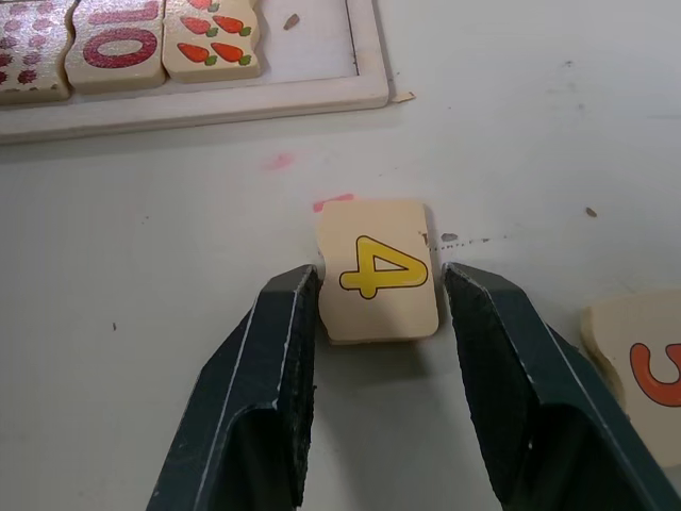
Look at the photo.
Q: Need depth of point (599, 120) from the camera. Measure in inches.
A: 5.0 in
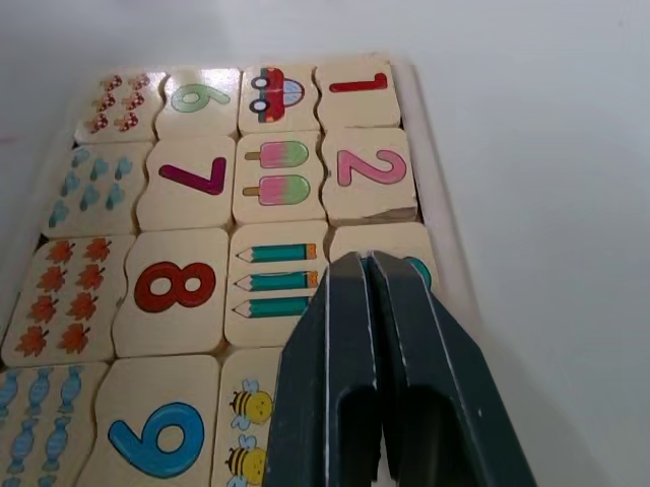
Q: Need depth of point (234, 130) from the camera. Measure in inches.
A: 5.4 in
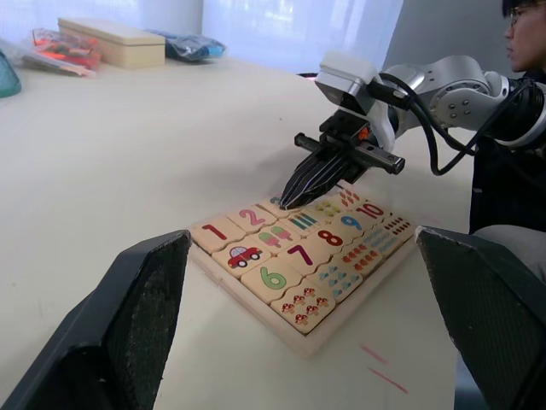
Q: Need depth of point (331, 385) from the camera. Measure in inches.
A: 6.9 in
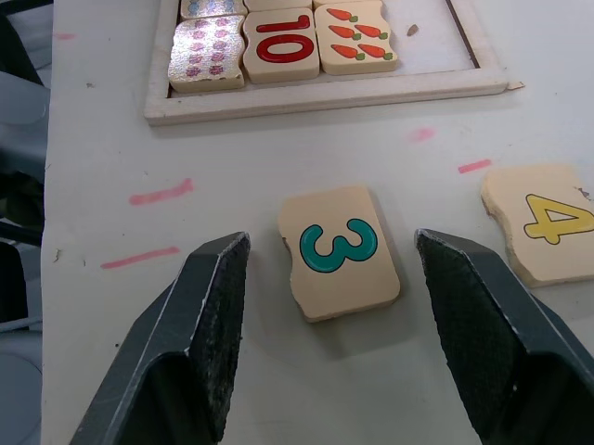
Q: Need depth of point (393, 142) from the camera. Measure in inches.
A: 4.9 in
